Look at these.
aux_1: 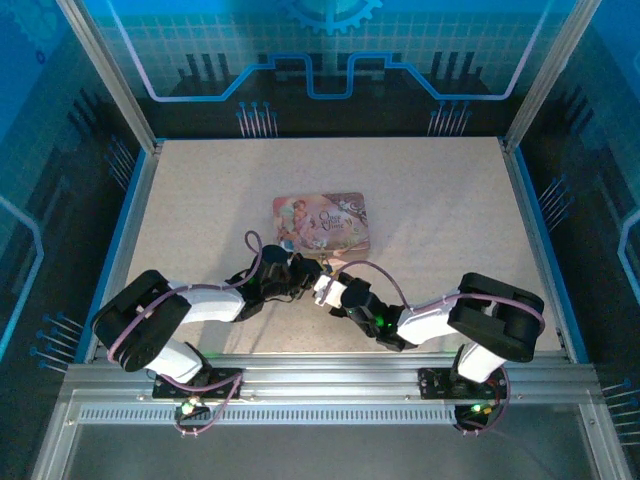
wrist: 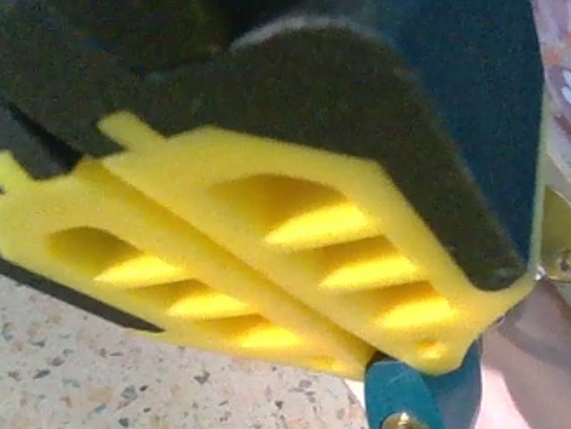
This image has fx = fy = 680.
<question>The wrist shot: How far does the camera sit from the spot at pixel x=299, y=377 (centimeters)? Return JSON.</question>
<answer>{"result_cm": 17.0}</answer>
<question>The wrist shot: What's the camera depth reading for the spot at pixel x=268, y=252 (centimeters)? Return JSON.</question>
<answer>{"result_cm": 6.3}</answer>
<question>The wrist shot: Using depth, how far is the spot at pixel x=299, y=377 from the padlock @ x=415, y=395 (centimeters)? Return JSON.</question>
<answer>{"result_cm": 8.2}</answer>
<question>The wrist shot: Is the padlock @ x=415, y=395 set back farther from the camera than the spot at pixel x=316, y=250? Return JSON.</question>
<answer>{"result": true}</answer>
